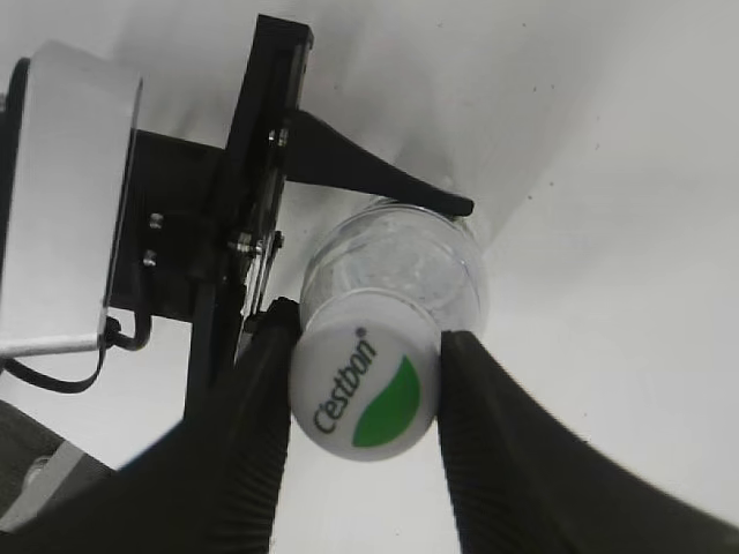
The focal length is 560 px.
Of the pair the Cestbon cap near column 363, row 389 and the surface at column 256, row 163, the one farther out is the surface at column 256, row 163.
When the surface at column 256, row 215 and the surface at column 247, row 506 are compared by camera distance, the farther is the surface at column 256, row 215.
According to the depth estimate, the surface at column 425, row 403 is 0.110 meters from the camera.
